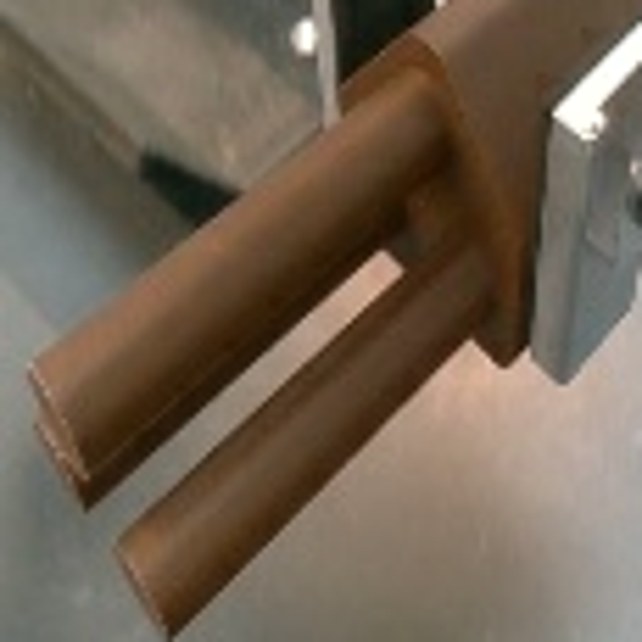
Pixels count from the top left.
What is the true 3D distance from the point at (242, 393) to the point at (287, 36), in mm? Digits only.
105

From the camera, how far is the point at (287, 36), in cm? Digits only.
29.0

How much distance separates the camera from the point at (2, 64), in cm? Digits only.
31.3

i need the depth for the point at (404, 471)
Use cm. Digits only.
21.0

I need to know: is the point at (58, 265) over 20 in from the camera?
Nope

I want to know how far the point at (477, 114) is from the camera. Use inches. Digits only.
4.6

